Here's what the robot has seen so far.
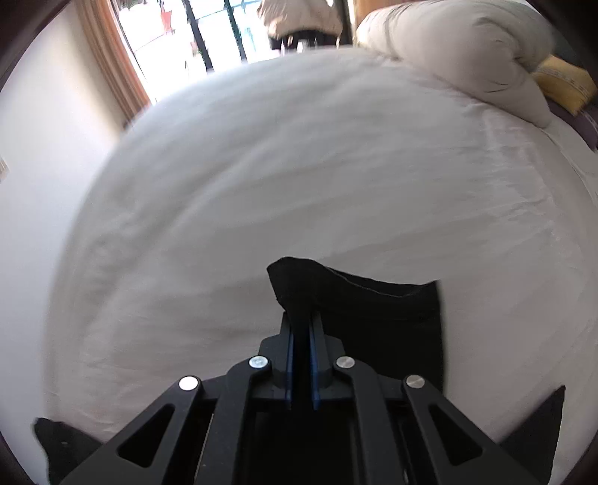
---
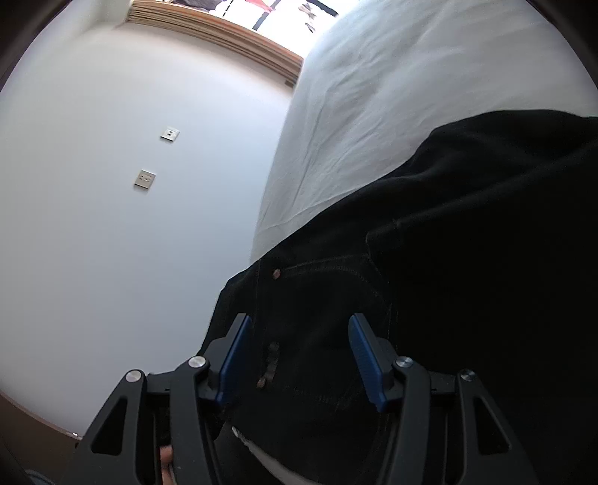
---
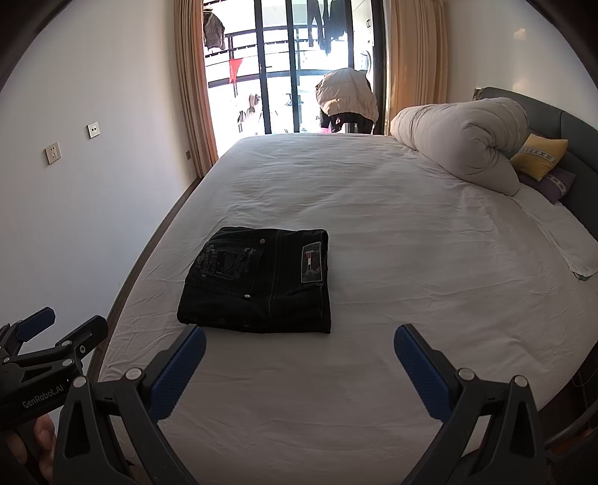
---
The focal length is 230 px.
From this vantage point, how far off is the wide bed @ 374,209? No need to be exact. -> approx. 647mm
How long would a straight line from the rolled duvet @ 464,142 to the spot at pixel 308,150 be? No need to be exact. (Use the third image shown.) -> approx. 791mm
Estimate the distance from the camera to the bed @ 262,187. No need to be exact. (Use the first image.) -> approx. 261mm
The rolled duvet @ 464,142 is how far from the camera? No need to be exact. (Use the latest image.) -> approx. 692mm
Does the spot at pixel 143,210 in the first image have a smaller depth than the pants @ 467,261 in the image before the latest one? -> no
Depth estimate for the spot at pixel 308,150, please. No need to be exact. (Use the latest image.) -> approx. 1142mm
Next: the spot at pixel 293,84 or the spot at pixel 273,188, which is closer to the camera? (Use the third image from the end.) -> the spot at pixel 273,188
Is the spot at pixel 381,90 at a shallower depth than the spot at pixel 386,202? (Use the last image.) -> no
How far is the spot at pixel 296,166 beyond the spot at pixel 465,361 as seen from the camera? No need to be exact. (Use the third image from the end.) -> approx. 132mm
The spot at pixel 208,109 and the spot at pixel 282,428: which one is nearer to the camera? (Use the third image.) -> the spot at pixel 282,428
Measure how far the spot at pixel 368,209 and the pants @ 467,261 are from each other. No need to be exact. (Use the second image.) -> approx. 90mm
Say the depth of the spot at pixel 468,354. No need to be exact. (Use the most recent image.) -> approx. 296mm
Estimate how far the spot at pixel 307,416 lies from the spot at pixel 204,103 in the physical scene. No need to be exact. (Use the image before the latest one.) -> approx. 1743mm
